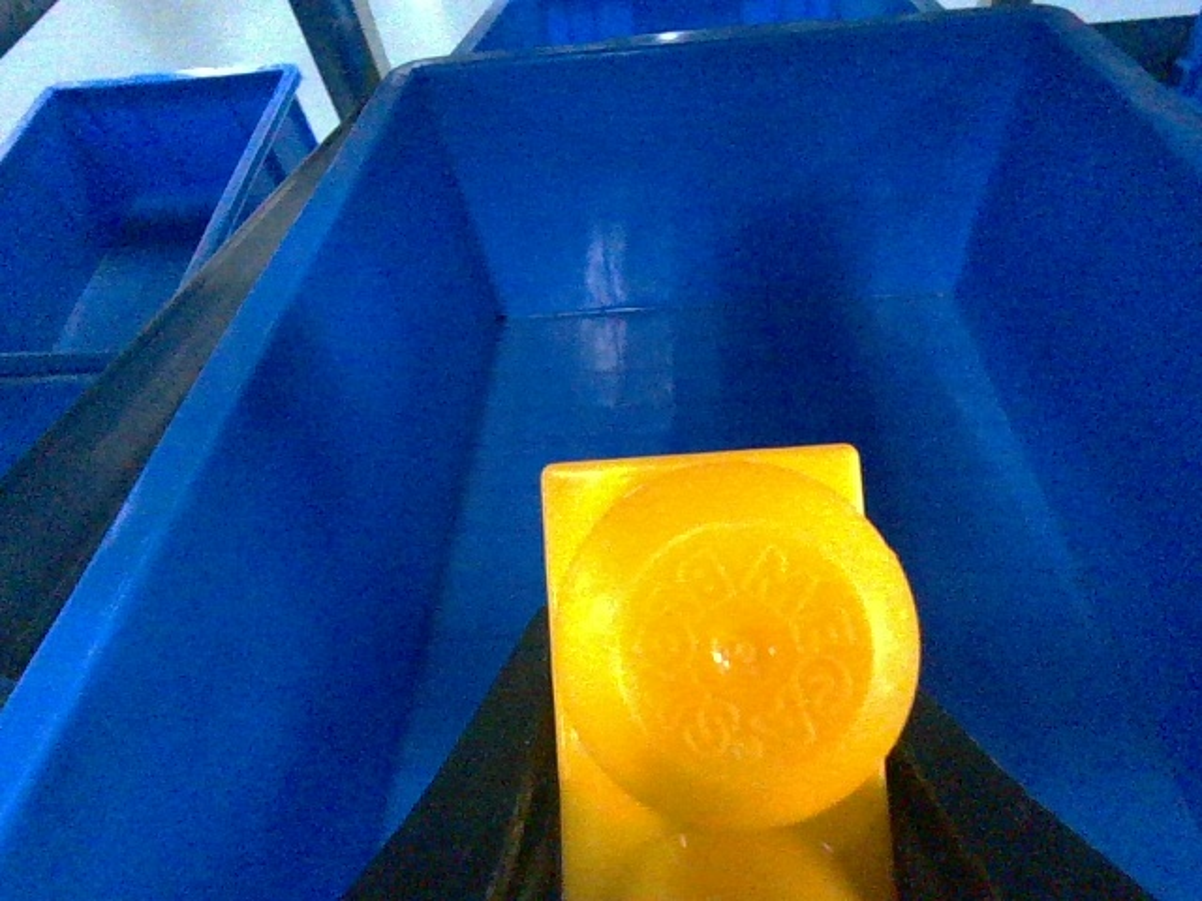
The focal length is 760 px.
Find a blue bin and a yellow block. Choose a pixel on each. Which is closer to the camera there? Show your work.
Blue bin: pixel (908, 239), depth ≈ 46.9 cm
Yellow block: pixel (737, 624), depth ≈ 6.3 cm
Depths: 6.3 < 46.9
Closer: yellow block
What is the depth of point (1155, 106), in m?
0.301
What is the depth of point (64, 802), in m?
0.163
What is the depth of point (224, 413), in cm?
22.9
